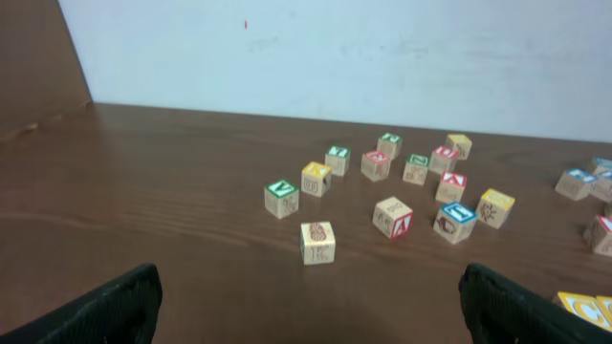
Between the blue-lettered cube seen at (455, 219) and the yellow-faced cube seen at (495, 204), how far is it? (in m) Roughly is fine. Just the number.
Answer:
0.07
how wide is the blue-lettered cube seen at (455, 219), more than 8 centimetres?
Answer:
no
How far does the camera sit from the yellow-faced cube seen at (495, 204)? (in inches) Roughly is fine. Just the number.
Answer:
14
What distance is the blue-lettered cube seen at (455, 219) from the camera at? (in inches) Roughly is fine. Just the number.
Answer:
13
